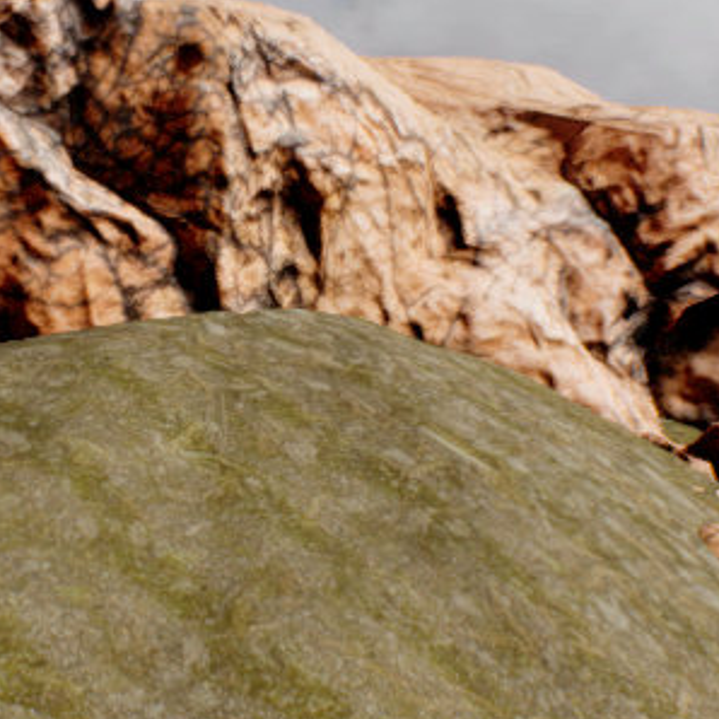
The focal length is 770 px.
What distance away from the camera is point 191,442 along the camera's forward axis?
56.1 ft

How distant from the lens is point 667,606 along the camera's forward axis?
17.6 metres

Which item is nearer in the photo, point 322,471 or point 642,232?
point 322,471

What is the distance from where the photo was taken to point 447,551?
15993 millimetres

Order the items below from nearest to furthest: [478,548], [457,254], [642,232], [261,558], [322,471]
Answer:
[261,558] → [478,548] → [322,471] → [457,254] → [642,232]

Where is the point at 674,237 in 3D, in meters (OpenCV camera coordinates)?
(14.30, -5.92, 38.83)

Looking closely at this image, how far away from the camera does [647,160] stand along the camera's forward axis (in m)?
39.0

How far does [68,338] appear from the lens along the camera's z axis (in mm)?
20605

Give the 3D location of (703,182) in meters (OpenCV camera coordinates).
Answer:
(15.89, -8.65, 39.43)

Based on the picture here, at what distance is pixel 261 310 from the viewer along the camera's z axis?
25.9m

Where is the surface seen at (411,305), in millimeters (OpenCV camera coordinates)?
(1849, -2266, 31302)

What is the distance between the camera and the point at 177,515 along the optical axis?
48.0 feet

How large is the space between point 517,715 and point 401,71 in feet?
141

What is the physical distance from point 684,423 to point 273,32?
91.0 feet

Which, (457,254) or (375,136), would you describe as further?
(457,254)

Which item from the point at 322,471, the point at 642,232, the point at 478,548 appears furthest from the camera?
the point at 642,232

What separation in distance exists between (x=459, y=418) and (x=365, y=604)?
27.9 feet

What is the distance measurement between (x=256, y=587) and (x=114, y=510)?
3026mm

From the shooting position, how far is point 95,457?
1513 centimetres

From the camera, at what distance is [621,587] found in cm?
1740

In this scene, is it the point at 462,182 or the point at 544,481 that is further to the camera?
the point at 462,182

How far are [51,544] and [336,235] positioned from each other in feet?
58.8

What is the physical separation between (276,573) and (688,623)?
29.3ft
